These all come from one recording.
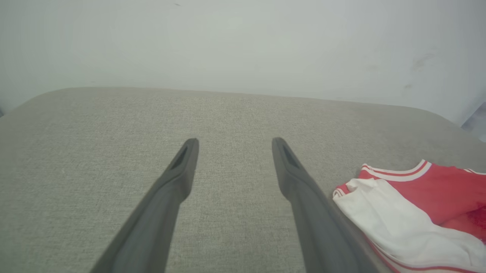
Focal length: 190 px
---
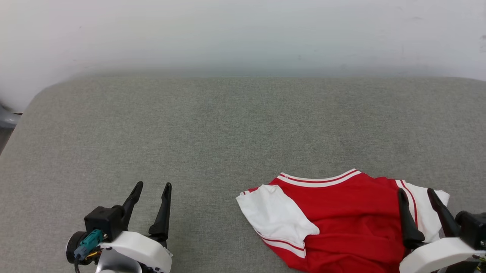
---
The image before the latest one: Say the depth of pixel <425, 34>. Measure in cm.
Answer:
57.5 cm
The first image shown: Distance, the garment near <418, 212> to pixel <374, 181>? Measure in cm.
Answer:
5.4 cm
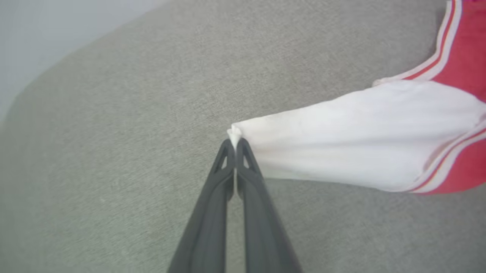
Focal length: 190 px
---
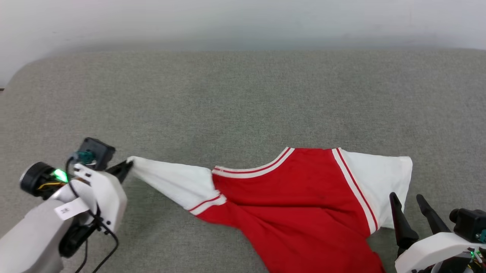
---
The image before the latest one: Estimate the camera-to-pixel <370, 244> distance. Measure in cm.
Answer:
13.7 cm
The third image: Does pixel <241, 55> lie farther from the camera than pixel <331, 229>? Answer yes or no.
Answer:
yes
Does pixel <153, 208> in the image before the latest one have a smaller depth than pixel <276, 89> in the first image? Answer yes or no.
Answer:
yes
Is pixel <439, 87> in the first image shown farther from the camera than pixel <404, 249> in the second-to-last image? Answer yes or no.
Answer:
yes
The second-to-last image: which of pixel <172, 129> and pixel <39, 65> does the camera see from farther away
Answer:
pixel <39, 65>
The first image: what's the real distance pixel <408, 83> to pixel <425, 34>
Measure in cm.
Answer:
17.4 cm
